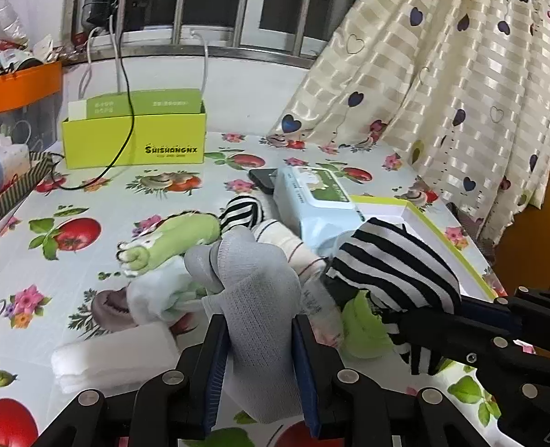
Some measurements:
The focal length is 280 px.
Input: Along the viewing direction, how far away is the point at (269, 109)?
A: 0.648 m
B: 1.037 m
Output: A
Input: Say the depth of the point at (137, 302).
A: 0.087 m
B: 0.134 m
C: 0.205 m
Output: C
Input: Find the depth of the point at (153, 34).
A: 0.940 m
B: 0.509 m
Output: B
